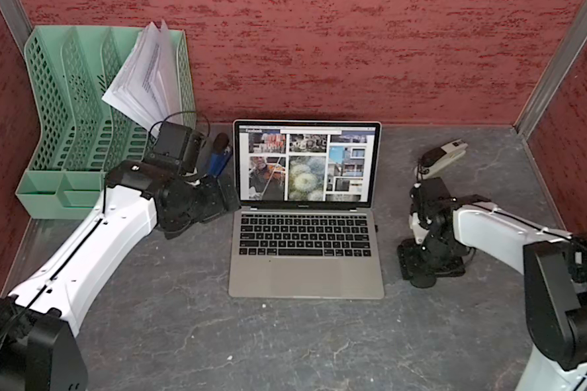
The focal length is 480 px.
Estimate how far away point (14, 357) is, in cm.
46.8
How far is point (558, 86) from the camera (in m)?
1.132
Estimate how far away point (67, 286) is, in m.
0.467
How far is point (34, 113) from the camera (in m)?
1.066
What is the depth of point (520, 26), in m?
1.045
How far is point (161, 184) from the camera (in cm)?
58.8
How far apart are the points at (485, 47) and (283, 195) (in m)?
0.569
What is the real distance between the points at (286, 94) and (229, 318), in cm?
56.1
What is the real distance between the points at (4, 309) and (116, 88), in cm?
55.6
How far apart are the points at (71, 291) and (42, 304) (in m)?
0.027
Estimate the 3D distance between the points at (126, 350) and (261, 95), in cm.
65.2
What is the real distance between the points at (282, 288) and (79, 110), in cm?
61.3
